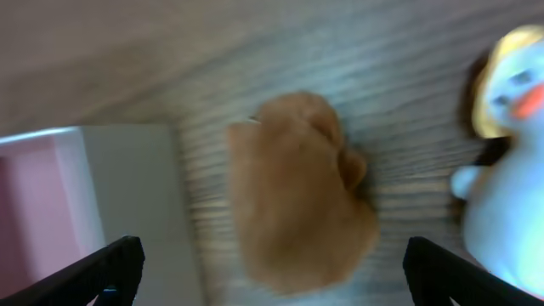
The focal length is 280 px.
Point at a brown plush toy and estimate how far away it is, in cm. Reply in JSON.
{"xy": [297, 200], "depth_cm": 12.4}
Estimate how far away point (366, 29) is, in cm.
17.9
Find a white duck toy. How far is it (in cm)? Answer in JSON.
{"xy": [510, 161], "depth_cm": 13.1}
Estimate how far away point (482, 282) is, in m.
0.06
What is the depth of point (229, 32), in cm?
20.2
